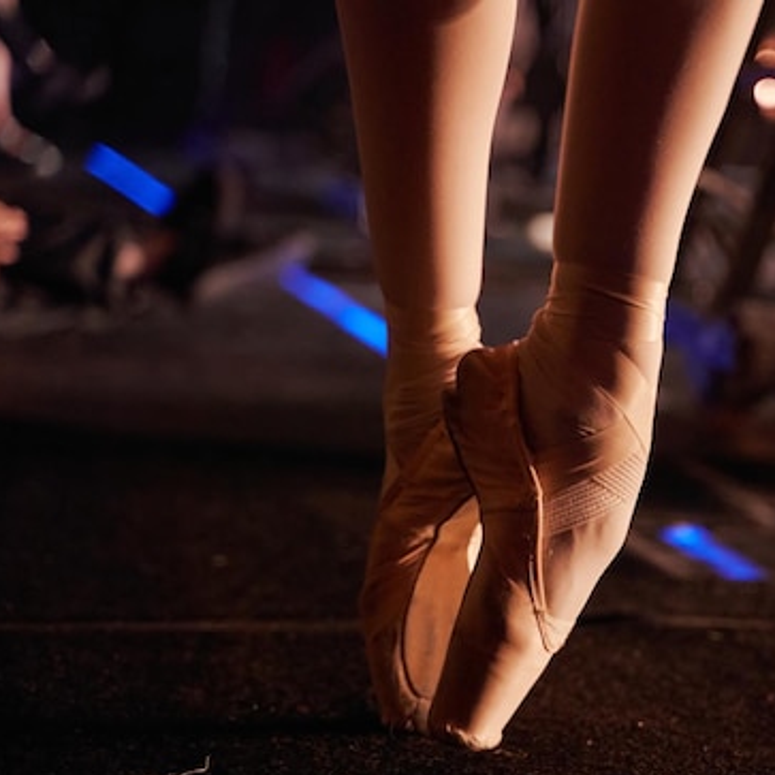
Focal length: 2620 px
the satin pointe shoe near (528, 543) distance to camera (m):
1.30
grip width for the satin pointe shoe near (528, 543) (m):
0.06
true length of the satin pointe shoe near (528, 543) (m):
0.20
